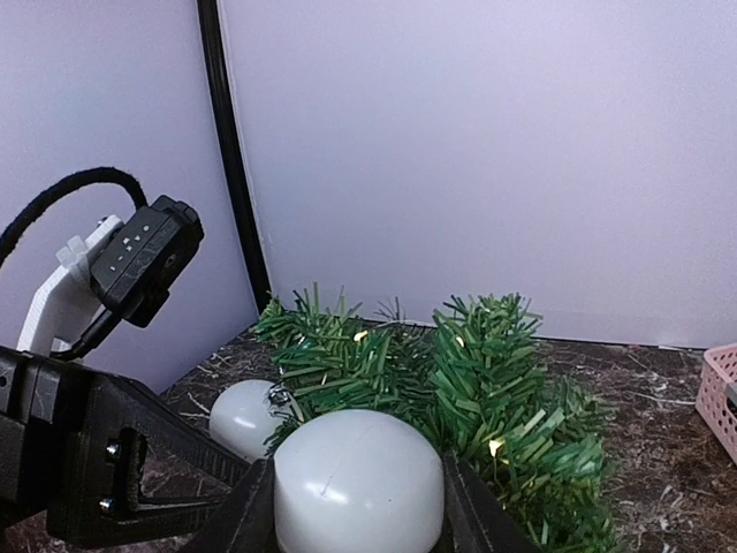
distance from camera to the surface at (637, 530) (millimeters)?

251 mm

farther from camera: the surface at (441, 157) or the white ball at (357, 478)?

the surface at (441, 157)

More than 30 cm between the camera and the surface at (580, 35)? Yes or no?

yes

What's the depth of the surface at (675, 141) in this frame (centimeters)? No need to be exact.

41 cm

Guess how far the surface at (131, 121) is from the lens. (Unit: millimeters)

559 mm

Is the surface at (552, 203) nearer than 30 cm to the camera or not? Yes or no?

no

